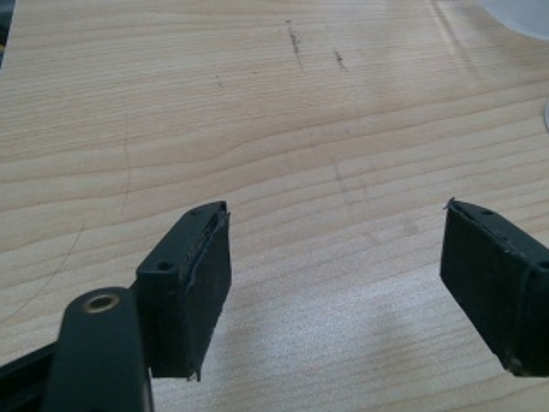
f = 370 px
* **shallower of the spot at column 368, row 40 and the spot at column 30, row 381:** spot at column 30, row 381
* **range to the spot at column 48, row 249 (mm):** 146
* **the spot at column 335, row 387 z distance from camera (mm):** 117
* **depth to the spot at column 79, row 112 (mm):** 181
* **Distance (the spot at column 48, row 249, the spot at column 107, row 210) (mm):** 25
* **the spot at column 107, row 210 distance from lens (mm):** 154
